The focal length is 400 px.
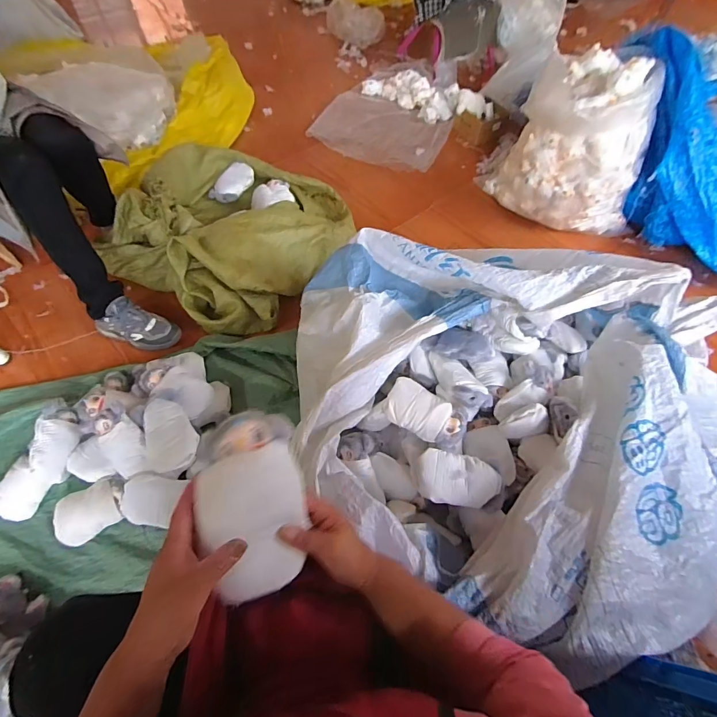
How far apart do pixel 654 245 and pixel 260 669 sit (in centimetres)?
162.9

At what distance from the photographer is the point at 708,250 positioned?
128.4 cm

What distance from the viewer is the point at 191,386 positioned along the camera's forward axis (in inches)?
38.70

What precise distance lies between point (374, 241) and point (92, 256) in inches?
29.47

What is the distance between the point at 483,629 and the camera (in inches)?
16.57

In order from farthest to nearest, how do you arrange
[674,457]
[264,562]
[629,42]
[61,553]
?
[629,42]
[61,553]
[674,457]
[264,562]

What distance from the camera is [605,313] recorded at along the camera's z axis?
3.469 feet

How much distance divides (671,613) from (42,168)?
1.553 meters

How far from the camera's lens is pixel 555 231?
4.551 feet

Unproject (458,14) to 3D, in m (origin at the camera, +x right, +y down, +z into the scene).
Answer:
(0.426, -1.466, 1.688)

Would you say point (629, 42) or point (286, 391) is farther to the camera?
point (629, 42)

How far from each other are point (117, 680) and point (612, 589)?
728 millimetres

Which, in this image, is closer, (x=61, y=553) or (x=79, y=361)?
(x=61, y=553)

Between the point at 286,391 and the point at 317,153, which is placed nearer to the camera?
the point at 286,391

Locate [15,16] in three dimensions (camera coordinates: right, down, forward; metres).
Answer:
(-1.444, -1.439, 1.665)

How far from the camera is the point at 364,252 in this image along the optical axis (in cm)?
98.7

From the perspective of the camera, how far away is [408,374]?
39.93 inches

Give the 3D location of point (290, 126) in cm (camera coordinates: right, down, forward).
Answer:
(-29.7, -101.7, 173.8)

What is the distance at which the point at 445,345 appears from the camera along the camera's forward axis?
0.913m

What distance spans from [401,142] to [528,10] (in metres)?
1.077

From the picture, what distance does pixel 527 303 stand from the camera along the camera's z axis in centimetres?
85.0

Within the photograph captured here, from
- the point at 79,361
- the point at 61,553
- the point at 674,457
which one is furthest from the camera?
the point at 79,361

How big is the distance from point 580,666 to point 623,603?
0.464ft
